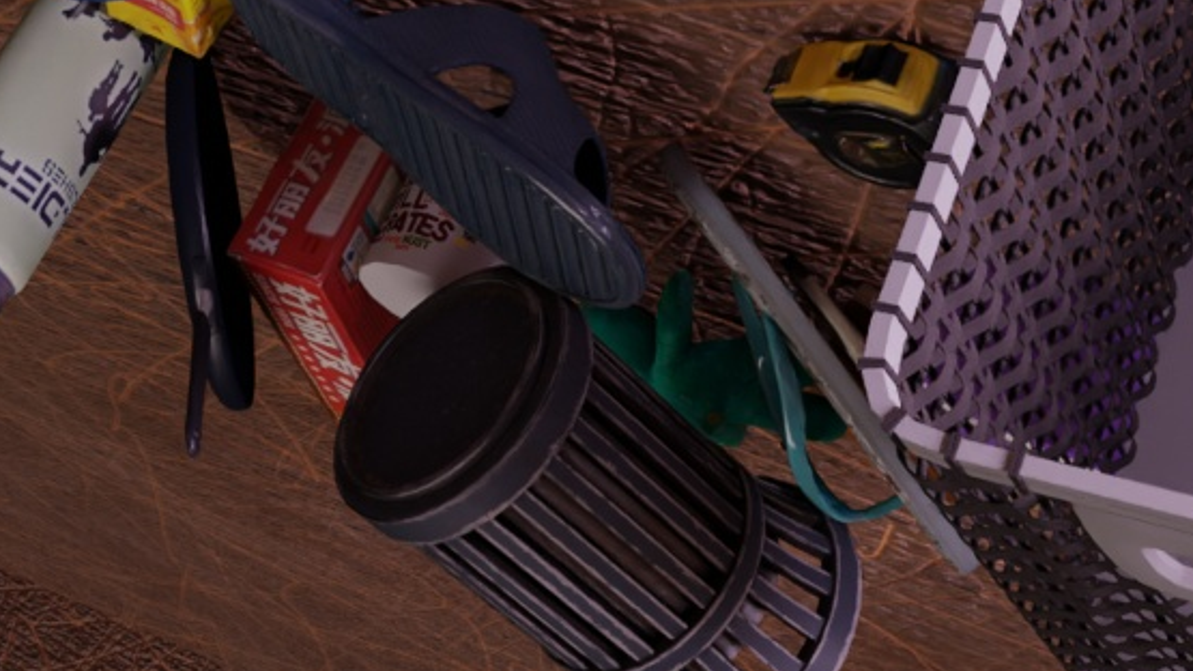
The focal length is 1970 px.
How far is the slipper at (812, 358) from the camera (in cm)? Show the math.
Edges: (667, 153), (974, 570)
Physical size parallel to the image plane ≈ 25.2 cm
Size in pixels = √((974 − 667)² + (570 − 153)²) = 518 px
Distance from the camera = focal length × physical size / size in pixels = 1970 × 25.2 / 518 = 95.8 cm
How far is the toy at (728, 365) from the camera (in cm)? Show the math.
Edges: (585, 309), (845, 430)
Physical size parallel to the image plane ≈ 15.7 cm
Size in pixels = √((845 − 585)² + (430 − 309)²) = 287 px
Distance from the camera = focal length × physical size / size in pixels = 1970 × 15.7 / 287 = 107.8 cm
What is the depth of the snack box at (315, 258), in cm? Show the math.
Edges: (327, 108), (327, 408)
Physical size parallel to the image plane ≈ 16.9 cm
Size in pixels = 408 − 108 = 300 px
Distance from the camera = focal length × physical size / size in pixels = 1970 × 16.9 / 300 = 111.0 cm
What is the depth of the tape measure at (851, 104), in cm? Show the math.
Edges: (773, 69), (937, 129)
Physical size parallel to the image plane ≈ 7.1 cm
Size in pixels = √((937 − 773)² + (129 − 69)²) = 175 px
Distance from the camera = focal length × physical size / size in pixels = 1970 × 7.1 / 175 = 79.9 cm
